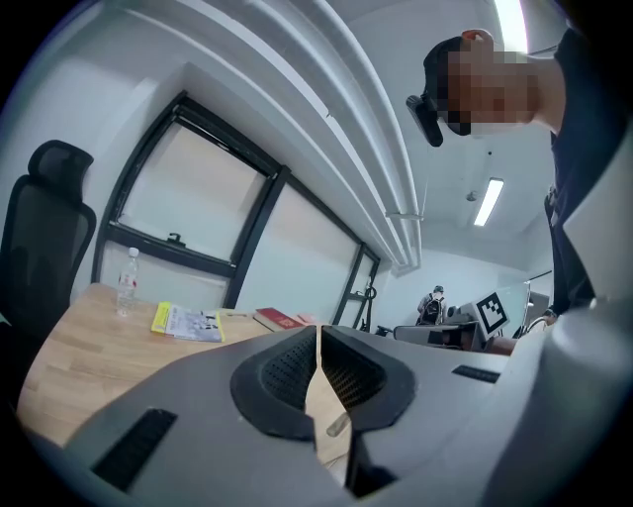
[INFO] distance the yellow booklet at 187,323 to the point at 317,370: 0.5 m
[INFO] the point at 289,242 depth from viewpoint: 1.4 m
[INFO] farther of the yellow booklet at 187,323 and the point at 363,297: the point at 363,297
